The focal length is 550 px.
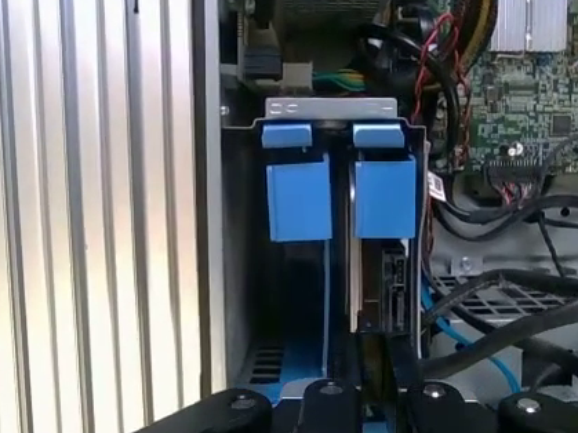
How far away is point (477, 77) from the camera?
1.010ft

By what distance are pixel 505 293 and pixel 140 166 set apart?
0.23 meters

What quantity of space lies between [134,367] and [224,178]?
224mm

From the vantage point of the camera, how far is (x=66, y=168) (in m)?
0.35

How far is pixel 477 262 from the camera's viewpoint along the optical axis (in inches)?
13.01

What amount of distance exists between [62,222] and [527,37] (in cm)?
30.1

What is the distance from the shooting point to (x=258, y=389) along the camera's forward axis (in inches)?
8.99

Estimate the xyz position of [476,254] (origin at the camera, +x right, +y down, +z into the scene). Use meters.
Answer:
(0.115, 0.023, 0.330)

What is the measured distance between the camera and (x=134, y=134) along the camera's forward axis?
0.34 meters

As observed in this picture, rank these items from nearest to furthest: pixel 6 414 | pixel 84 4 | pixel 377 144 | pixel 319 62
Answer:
pixel 377 144, pixel 319 62, pixel 84 4, pixel 6 414

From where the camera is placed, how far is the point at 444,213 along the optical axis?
32.5 cm

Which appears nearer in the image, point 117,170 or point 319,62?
point 319,62

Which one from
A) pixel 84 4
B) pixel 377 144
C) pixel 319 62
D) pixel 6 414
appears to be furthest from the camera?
pixel 6 414

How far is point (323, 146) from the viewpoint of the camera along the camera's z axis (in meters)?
0.19

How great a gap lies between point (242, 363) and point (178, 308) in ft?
0.40

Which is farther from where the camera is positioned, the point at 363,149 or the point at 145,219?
the point at 145,219

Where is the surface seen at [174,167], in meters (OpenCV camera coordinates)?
(-0.071, -0.031, 0.345)

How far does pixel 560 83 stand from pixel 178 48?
23.1cm

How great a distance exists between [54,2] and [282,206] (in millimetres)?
241

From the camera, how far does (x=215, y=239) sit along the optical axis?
0.580 feet

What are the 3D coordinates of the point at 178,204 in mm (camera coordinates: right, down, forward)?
(-68, -8, 347)

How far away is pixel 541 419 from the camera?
96mm

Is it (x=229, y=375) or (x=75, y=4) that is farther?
(x=75, y=4)
